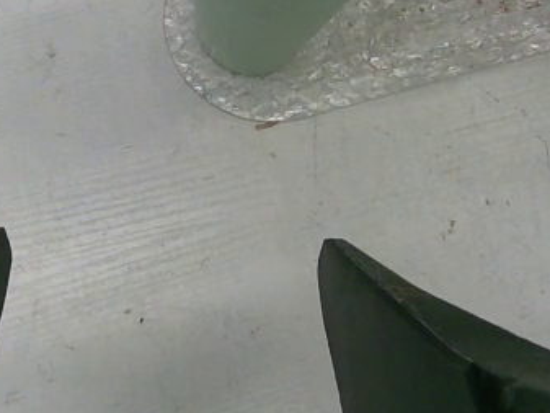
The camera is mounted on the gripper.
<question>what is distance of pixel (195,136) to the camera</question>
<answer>0.345 m.</answer>
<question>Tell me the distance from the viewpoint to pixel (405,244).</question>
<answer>0.358 m.</answer>
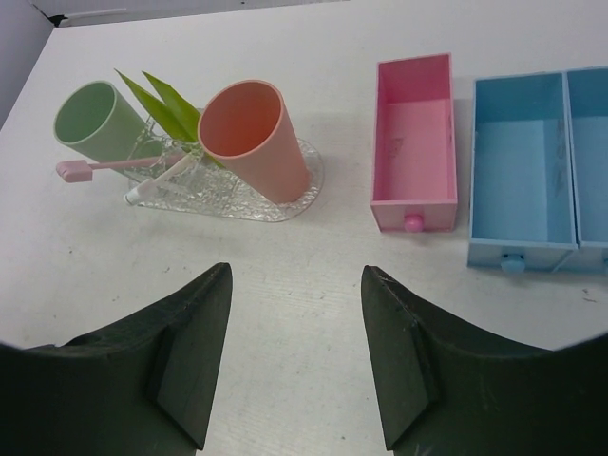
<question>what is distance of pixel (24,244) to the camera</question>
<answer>0.565 m.</answer>
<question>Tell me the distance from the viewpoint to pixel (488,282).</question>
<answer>0.352 m.</answer>
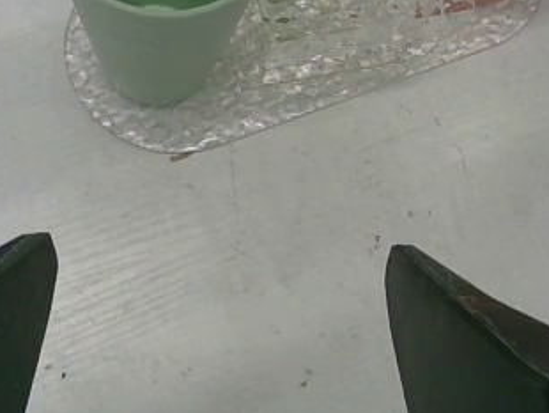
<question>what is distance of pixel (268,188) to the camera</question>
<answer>0.371 m.</answer>
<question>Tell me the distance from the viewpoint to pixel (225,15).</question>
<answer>0.253 m.</answer>
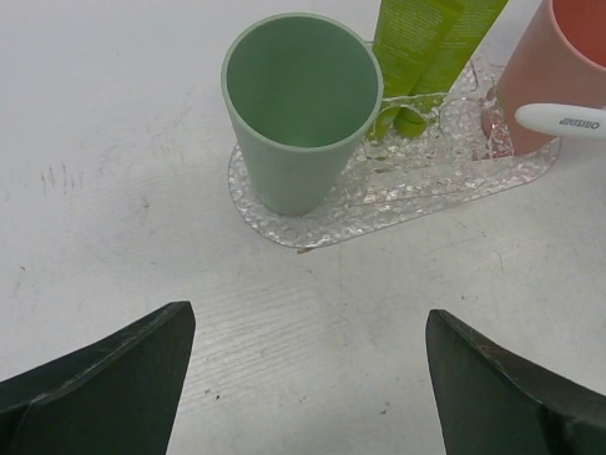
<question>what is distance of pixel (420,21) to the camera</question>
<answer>0.283 m.</answer>
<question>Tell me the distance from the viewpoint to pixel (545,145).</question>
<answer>0.420 m.</answer>
